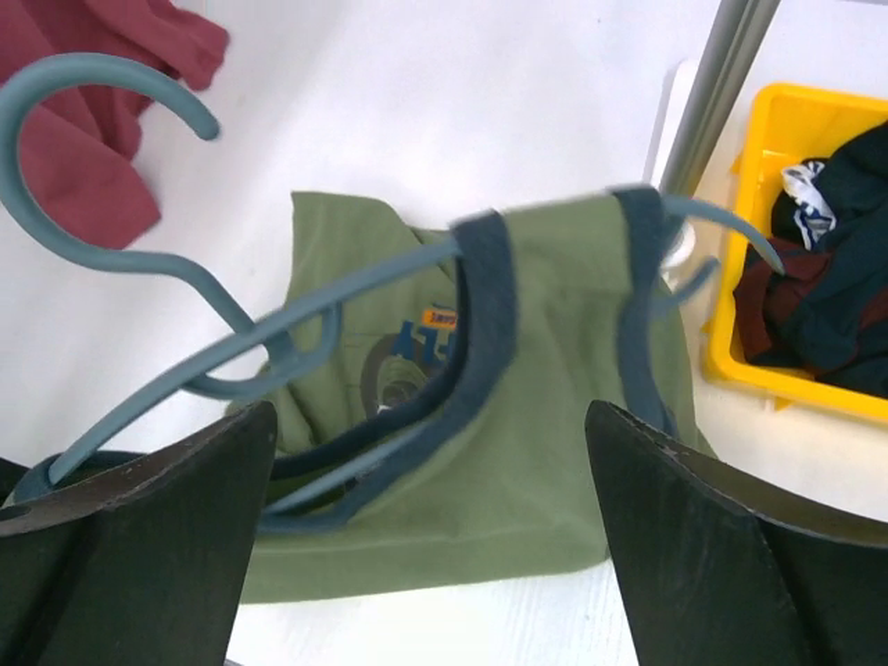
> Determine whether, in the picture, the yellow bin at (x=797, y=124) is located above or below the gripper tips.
above
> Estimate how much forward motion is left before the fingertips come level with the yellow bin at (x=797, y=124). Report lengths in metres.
0.326 m
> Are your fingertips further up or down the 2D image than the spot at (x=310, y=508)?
up
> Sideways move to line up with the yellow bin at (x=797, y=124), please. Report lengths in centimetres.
right by 28.7 cm
